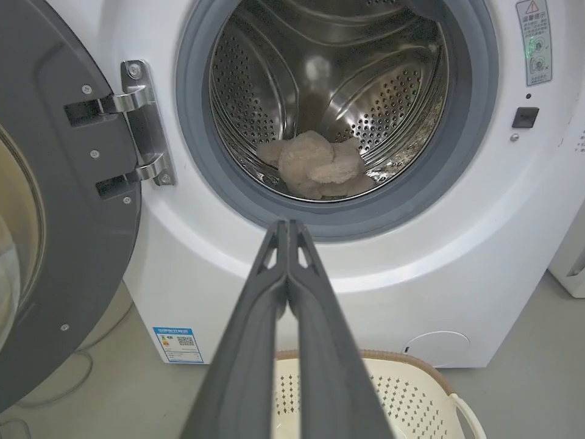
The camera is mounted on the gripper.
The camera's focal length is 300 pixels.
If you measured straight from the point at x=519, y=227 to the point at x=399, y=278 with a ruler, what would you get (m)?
Roughly 0.162 m in a straight line.
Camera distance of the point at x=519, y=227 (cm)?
36.2 cm.
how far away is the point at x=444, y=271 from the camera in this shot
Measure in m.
It's 0.406 m away.
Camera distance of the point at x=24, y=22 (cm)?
It's about 20.7 cm away.
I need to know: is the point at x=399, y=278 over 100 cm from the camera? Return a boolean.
False
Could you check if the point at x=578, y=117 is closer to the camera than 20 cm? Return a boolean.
False
